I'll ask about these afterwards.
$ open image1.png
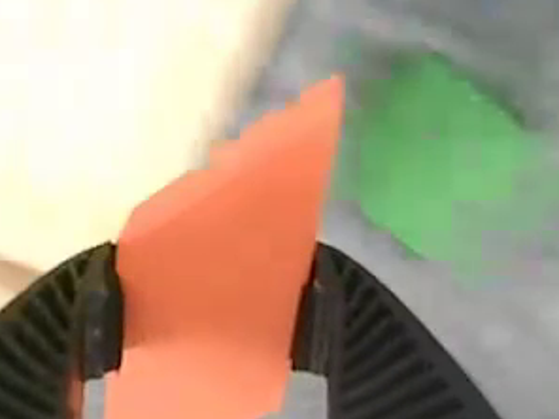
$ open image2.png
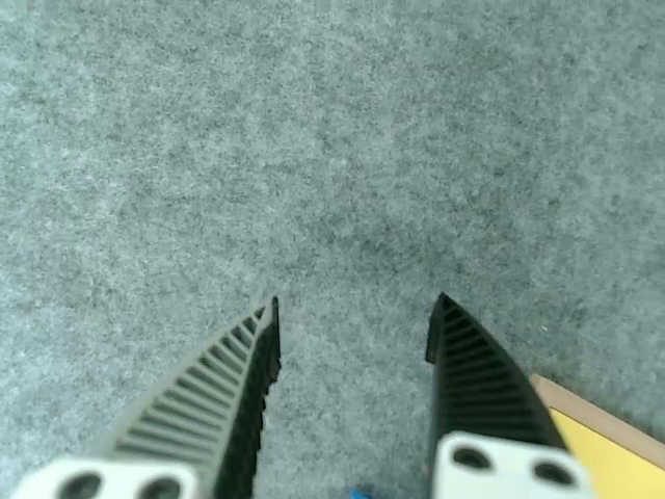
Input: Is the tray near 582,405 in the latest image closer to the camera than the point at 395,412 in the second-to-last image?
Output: nope
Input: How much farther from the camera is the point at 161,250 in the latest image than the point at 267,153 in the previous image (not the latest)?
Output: 7.1 centimetres
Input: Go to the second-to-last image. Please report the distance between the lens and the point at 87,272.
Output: 12.0 centimetres
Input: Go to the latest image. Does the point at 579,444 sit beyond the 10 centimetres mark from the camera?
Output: yep
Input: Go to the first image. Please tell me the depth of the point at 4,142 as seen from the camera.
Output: 18.5 centimetres
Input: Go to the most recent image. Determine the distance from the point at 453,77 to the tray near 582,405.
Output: 14.3 centimetres
